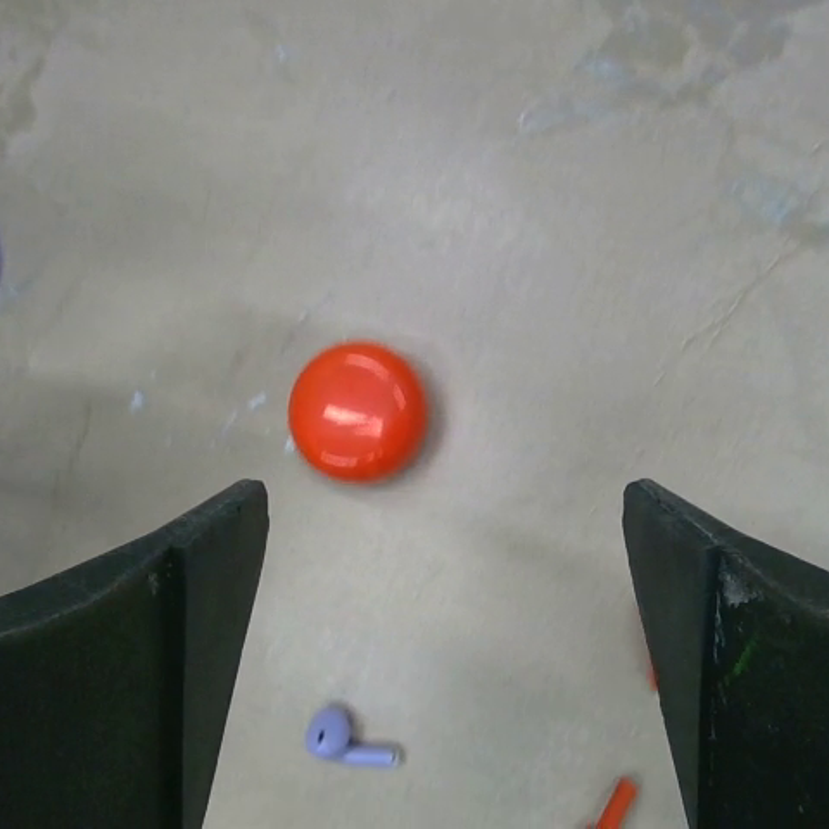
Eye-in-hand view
### Sweeping a vertical line from the image's left edge toward its right, would it reach the lilac earbud at x=344, y=740 before the red-orange earbud at x=615, y=800?
yes

### To slide the red-orange earbud at x=615, y=800 toward the centre of the photo, which side of it should you push on, right or left?
right

